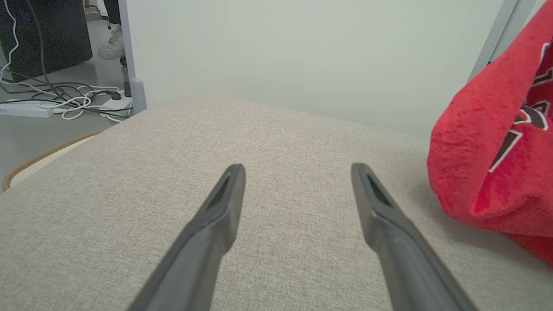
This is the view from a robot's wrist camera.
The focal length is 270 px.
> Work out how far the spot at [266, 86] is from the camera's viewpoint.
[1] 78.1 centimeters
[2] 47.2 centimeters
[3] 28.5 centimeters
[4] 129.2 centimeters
[1]
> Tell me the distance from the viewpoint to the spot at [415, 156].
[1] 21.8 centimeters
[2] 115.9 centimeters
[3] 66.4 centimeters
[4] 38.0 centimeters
[4]
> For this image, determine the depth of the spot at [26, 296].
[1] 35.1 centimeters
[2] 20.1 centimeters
[2]
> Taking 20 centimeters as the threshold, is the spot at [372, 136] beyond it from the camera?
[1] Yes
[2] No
[1]
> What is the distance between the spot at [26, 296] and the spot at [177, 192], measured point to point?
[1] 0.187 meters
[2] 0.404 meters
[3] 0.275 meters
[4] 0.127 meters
[4]
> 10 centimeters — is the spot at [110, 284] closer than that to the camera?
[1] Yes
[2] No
[2]
